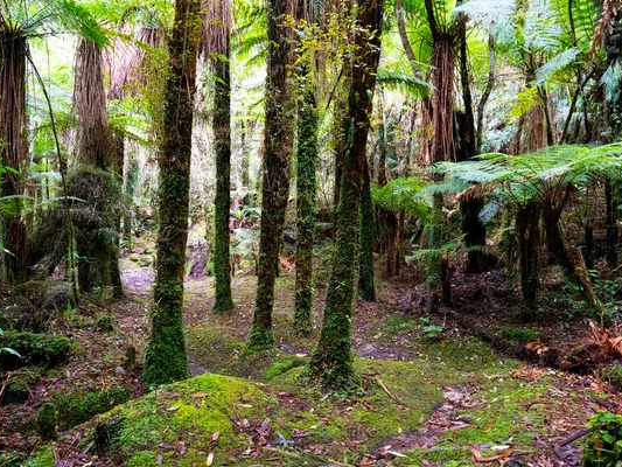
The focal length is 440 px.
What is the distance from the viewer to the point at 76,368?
478 centimetres

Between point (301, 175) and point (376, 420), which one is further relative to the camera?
point (301, 175)

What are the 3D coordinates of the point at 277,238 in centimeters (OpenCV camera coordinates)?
(-45, 7, 587)

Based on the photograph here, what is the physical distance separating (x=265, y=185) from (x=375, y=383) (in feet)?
9.78

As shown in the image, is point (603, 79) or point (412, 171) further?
point (412, 171)

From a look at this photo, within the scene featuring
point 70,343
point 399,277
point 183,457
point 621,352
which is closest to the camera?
point 183,457

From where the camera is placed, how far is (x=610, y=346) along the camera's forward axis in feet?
14.3

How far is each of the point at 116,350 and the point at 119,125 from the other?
4.48 metres

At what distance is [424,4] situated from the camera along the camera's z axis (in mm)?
7872

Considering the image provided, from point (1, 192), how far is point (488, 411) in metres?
6.41

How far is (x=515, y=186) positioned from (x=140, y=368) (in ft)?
17.0

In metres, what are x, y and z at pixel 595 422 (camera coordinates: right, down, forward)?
(1.64, 1.08, 2.48)

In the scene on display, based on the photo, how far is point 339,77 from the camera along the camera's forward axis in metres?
4.36

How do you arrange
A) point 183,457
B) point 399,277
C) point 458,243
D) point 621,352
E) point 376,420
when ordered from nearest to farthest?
point 183,457
point 376,420
point 621,352
point 458,243
point 399,277

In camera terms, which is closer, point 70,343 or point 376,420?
point 376,420

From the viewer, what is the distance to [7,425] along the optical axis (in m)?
3.74

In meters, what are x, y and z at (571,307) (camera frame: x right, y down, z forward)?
(3.51, 1.00, 5.82)

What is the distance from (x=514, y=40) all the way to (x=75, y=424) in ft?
25.3

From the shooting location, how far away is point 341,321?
392 centimetres

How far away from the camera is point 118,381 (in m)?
4.55

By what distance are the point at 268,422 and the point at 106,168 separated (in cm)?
657

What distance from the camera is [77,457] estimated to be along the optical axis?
288cm

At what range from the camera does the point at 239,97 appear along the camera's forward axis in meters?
14.0
